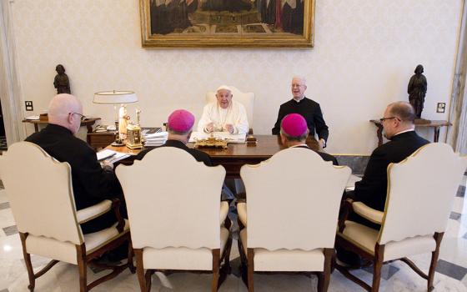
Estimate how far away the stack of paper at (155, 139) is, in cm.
348.6
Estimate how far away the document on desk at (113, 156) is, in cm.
302.9
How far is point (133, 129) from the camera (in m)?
3.352
